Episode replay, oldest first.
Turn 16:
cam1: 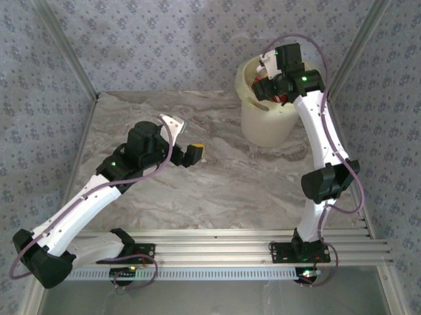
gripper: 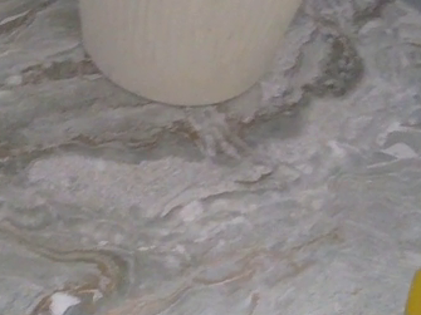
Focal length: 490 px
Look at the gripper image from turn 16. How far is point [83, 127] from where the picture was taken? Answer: 18.4 inches
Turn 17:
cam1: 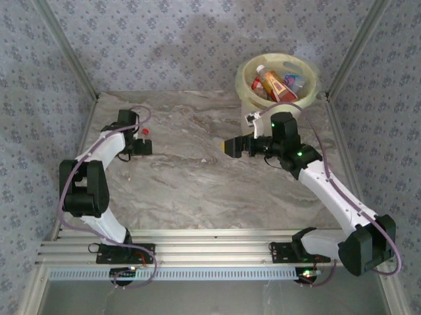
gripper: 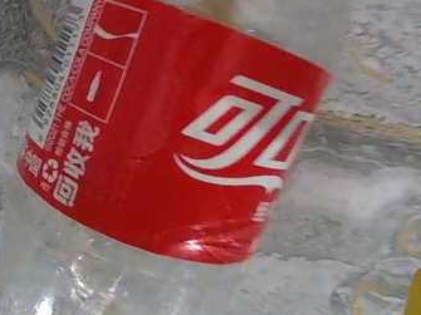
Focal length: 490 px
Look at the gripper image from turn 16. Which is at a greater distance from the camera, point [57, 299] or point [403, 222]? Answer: point [403, 222]
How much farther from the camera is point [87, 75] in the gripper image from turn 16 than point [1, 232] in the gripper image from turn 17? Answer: 13.6 inches
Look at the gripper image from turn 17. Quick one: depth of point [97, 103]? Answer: 3.7 inches
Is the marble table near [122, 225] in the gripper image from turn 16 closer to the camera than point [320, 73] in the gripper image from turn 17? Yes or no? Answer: no
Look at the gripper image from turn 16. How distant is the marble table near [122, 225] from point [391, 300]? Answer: 9.1 inches
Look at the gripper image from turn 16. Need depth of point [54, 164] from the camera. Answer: 17.3 inches
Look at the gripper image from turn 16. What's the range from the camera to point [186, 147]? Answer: 18.9 inches
